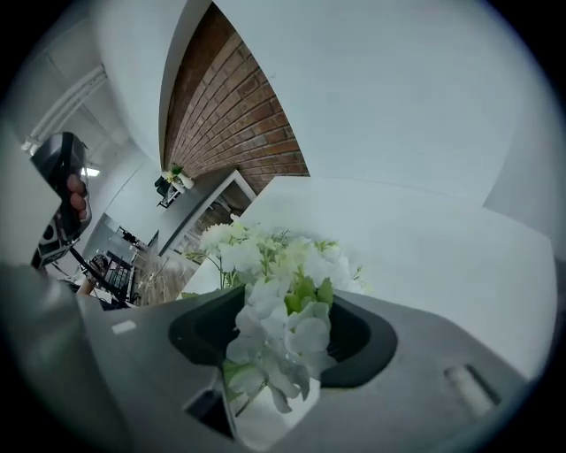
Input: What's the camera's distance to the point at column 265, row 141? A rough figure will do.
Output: The distance between the lens and the point at column 265, row 141 is 565 millimetres.
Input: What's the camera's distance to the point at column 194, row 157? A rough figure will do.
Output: The distance between the lens and the point at column 194, row 157 is 1152 millimetres.
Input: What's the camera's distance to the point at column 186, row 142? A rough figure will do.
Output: The distance between the lens and the point at column 186, row 142 is 940 millimetres.
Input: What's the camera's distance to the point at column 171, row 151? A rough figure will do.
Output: The distance between the lens and the point at column 171, row 151 is 1354 millimetres.
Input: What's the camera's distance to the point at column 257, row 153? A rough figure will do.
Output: The distance between the lens and the point at column 257, row 153 is 667 millimetres.
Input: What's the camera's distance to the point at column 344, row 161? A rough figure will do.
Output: The distance between the lens and the point at column 344, row 161 is 258 millimetres.
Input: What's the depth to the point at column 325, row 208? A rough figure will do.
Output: Looking through the camera, the point at column 325, row 208 is about 285 millimetres away.
